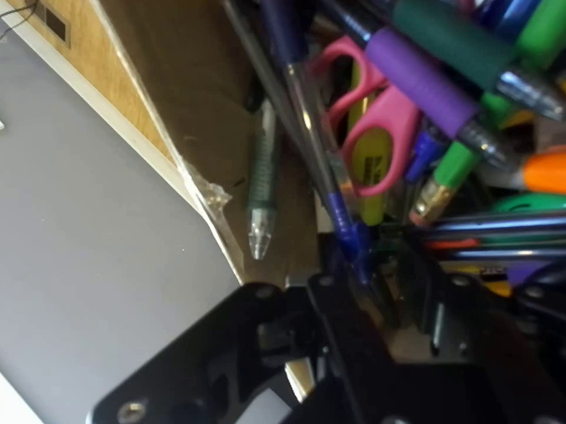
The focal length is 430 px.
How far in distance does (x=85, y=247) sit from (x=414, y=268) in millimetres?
1656

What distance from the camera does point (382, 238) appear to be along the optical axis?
17.8 cm

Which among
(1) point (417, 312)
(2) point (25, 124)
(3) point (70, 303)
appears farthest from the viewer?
(2) point (25, 124)

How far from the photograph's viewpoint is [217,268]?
5.839 feet

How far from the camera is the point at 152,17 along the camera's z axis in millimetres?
139

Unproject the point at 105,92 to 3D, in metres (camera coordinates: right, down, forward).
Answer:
(-0.838, -0.564, 2.062)

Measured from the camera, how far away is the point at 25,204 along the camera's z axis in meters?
1.62

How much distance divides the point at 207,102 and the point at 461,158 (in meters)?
0.09

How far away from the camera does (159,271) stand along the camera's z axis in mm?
1668

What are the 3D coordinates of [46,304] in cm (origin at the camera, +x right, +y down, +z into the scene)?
(-77.8, 30.7, 143.9)

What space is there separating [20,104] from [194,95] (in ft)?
6.93

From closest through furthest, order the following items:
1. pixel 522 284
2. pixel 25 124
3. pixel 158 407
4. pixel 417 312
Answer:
1. pixel 158 407
2. pixel 522 284
3. pixel 417 312
4. pixel 25 124

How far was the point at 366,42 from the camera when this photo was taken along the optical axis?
0.13m

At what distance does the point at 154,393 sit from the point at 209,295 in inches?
65.14

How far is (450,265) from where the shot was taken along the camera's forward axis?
164 millimetres

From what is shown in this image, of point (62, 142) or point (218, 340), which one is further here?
point (62, 142)

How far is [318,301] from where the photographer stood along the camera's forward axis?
114 mm

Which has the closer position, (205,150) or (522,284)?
(522,284)

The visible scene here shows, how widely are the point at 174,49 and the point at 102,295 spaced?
1544mm

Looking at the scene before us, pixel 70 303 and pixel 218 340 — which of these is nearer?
pixel 218 340

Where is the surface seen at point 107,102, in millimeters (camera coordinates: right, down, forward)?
(-841, -528, 2095)

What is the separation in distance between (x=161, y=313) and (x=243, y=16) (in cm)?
154.6

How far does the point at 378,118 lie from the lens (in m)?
0.14
